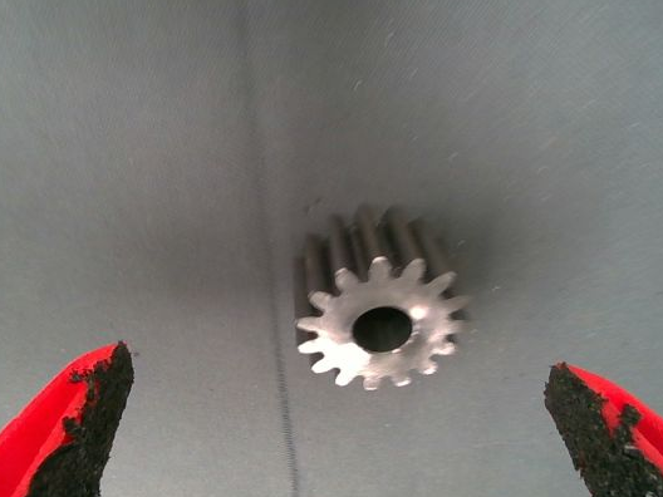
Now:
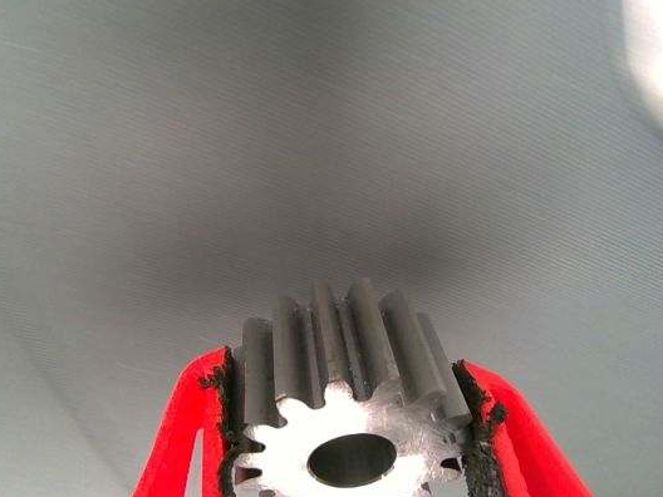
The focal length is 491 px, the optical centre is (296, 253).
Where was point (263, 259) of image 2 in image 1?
[511, 275]
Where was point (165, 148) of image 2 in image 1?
[475, 155]
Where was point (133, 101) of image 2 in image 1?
[468, 105]
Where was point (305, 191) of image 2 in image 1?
[580, 218]
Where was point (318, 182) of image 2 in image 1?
[596, 212]
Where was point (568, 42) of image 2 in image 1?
out of view
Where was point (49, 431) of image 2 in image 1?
[235, 402]
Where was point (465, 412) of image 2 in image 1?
on the gripper
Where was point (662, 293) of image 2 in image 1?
out of view
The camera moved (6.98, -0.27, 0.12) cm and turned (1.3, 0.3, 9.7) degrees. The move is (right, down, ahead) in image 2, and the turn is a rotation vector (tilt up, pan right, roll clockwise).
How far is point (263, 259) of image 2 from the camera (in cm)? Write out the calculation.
In image 1: (511, 275)
Lens distortion: small
With the camera's turn undone = (511, 275) rotated by (-1.3, -0.3, -9.7) degrees = (510, 250)
Parallax in x = 510 − 263 = 247 px
Pixels from centre = 510 − 296 = 214 px
Depth = (focal length × move right − pixels from centre × move ahead) ÷ parallax = (491 × 6.98 − 214 × 0.12) ÷ 247 = (3427.18 − 25.68) ÷ 247 = 3401.5 ÷ 247 = 13.8 cm
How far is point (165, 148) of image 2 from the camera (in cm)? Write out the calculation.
In image 1: (475, 155)
Lens distortion: small
With the camera's turn undone = (475, 155) rotated by (-1.3, -0.3, -9.7) degrees = (453, 138)
Parallax in x = 453 − 165 = 288 px
Pixels from centre = 453 − 296 = 157 px
Depth = (focal length × move right − pixels from centre × move ahead) ÷ parallax = (491 × 6.98 − 157 × 0.12) ÷ 288 = (3427.18 − 18.84) ÷ 288 = 3408.34 ÷ 288 = 11.8 cm
